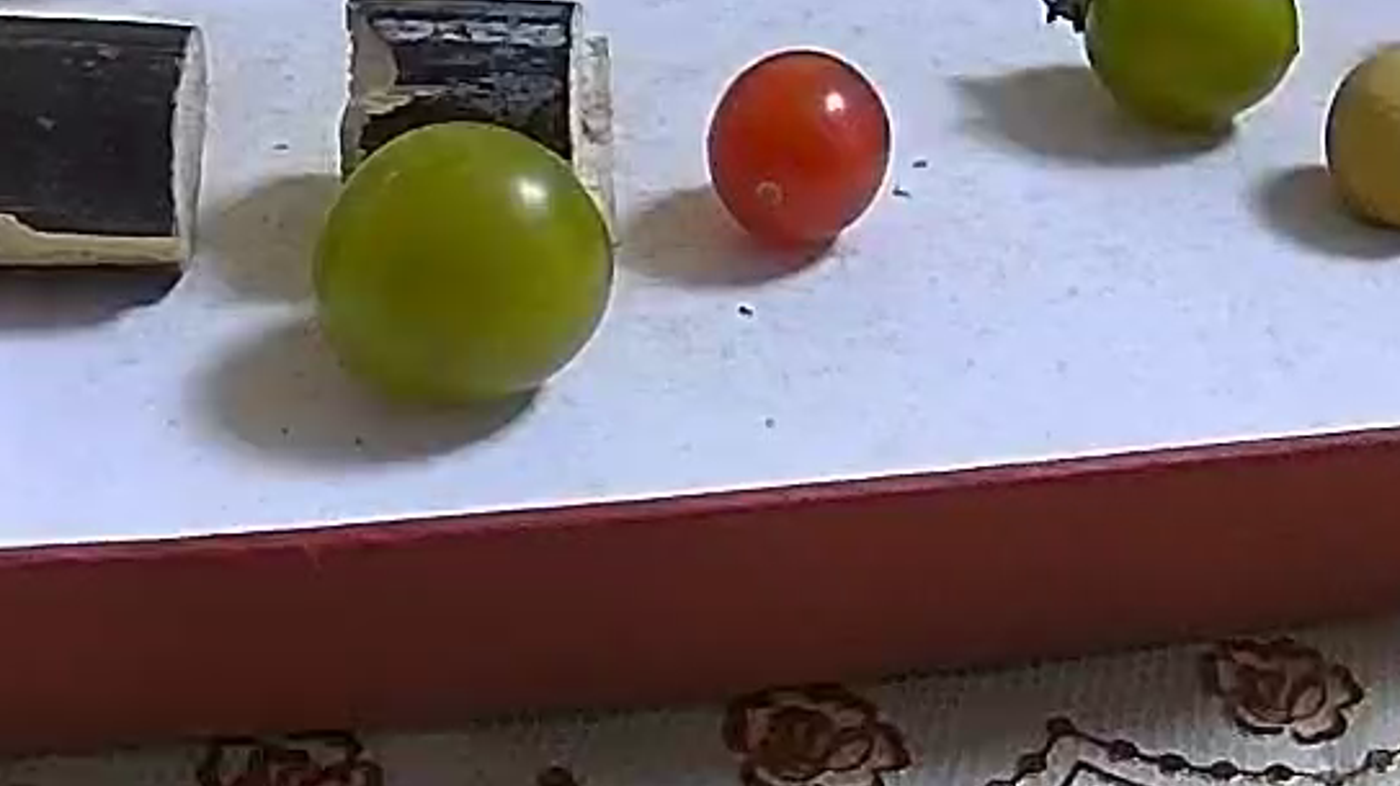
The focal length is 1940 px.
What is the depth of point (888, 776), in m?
0.192
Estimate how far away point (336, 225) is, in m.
0.226
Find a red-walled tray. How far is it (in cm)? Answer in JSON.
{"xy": [101, 622], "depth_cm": 17.0}
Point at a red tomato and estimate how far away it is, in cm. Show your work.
Position in the image: (803, 145)
Edge pixels: (730, 214), (865, 79)
Span in the image = sqrt((865 - 730)**2 + (214 - 79)**2) = 191 px
Physical span ~ 2.7 cm
Depth = focal length * physical span / span in the image = 1940 * 2.7 / 191 = 27.4 cm
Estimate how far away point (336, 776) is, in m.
0.190
